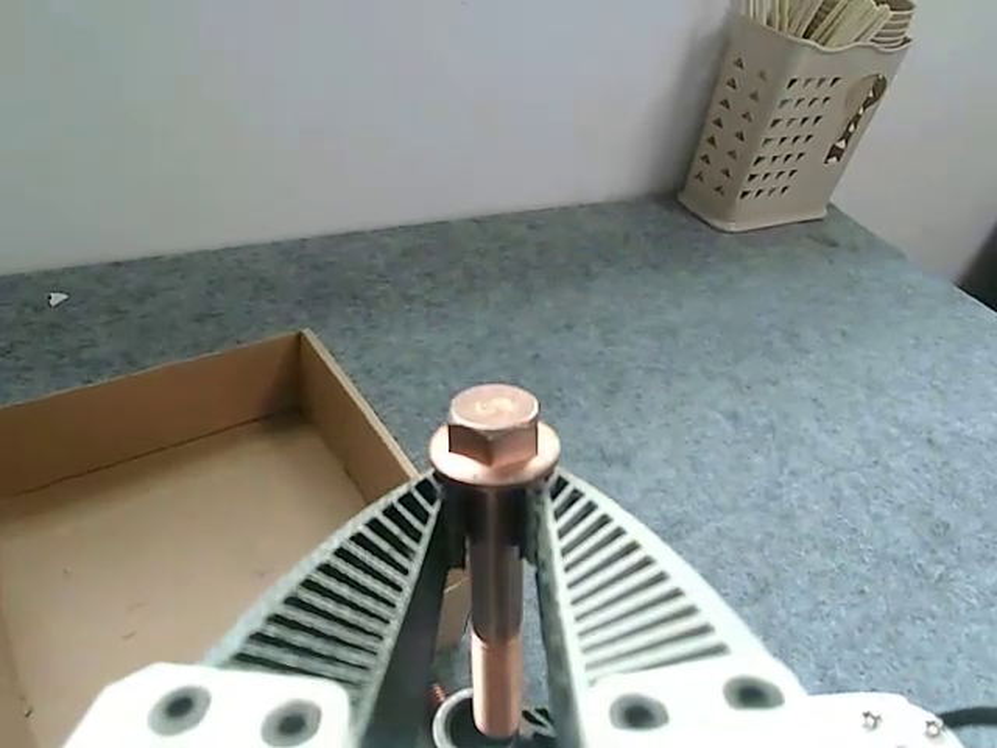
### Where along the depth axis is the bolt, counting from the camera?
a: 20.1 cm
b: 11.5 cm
b

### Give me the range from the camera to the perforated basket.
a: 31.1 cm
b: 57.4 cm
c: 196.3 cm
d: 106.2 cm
b

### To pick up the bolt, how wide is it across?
1.5 cm

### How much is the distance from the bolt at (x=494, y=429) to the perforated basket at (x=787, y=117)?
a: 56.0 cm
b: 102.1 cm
a

